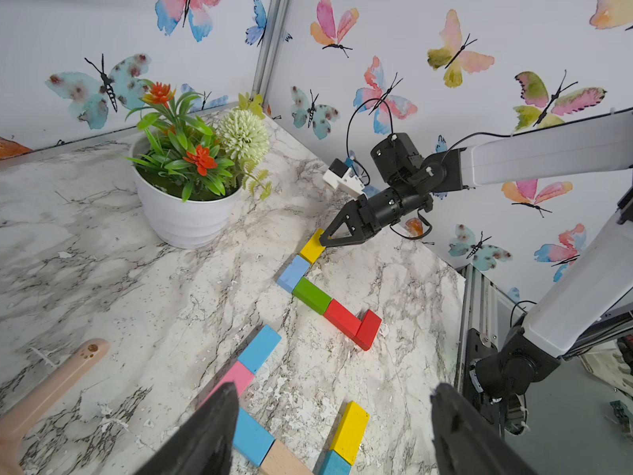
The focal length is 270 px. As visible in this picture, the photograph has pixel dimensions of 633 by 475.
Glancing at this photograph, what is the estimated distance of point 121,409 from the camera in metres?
0.279

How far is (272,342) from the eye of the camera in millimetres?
362

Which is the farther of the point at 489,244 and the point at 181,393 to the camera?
the point at 489,244

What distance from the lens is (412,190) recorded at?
1.419 feet

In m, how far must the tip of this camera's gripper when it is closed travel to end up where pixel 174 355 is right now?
0.298

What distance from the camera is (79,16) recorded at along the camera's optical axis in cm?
37.9

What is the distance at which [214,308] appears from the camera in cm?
37.3

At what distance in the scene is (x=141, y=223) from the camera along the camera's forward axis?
404 millimetres

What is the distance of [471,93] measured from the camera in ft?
1.775

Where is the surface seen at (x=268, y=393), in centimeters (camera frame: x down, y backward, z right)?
(18.5, -33.8, -5.9)

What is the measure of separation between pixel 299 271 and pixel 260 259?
0.068m

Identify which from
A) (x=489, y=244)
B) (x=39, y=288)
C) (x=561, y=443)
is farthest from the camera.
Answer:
(x=489, y=244)

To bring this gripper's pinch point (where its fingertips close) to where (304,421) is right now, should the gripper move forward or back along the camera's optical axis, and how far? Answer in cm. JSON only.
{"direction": "forward", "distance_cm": 24.0}

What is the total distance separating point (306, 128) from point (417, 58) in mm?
328

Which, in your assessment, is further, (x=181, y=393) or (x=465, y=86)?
(x=465, y=86)

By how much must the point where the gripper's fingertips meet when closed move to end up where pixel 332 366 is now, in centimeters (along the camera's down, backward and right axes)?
(12.7, -29.6, 1.8)

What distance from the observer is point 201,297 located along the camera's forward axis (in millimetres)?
376

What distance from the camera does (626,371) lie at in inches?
28.16

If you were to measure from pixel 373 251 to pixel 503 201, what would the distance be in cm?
33.3

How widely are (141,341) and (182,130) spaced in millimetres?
228

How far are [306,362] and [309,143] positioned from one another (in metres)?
0.589

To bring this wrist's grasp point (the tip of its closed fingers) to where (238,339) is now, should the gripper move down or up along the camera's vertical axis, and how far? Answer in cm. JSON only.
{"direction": "down", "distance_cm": 7.5}

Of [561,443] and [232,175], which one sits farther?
[561,443]

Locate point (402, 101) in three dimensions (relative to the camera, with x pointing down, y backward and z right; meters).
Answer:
(-0.297, -0.615, 0.203)

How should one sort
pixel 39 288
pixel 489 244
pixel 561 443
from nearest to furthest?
pixel 39 288 < pixel 561 443 < pixel 489 244

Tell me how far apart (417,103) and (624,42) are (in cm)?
33.4

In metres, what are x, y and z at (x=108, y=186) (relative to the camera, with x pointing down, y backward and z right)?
(-0.071, -0.419, -0.307)
